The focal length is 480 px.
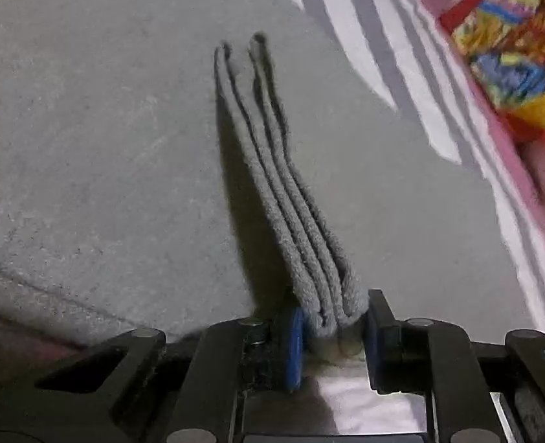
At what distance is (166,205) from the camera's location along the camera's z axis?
13.4 centimetres

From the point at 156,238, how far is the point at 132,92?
0.05 metres

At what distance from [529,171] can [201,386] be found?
2.762 feet

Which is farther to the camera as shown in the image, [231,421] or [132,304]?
[132,304]

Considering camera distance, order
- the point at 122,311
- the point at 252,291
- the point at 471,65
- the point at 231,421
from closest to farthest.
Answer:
the point at 231,421 → the point at 122,311 → the point at 252,291 → the point at 471,65

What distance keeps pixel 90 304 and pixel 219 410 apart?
0.159ft

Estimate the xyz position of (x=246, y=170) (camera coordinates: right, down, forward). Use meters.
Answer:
(-0.009, -0.017, 0.165)

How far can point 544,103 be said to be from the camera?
75.4 centimetres

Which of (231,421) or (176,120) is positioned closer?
(231,421)

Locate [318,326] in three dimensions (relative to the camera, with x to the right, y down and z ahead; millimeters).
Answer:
(13, 30, 136)

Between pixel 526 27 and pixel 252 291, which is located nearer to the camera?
pixel 252 291

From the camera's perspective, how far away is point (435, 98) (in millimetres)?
486

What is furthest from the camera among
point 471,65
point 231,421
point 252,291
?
point 471,65

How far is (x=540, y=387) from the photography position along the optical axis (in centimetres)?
6.8

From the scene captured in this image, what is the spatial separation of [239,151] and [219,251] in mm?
42

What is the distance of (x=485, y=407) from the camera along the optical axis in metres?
0.07

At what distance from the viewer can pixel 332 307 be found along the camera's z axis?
14.4 cm

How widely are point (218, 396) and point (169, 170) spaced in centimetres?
8.1

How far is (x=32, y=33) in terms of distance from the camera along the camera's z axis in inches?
4.65

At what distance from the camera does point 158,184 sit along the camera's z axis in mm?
136

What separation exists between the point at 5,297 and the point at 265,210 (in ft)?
0.30

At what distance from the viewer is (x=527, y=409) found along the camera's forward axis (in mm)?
69

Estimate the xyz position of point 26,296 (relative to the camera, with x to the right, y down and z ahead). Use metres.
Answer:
(-0.054, 0.017, 0.096)
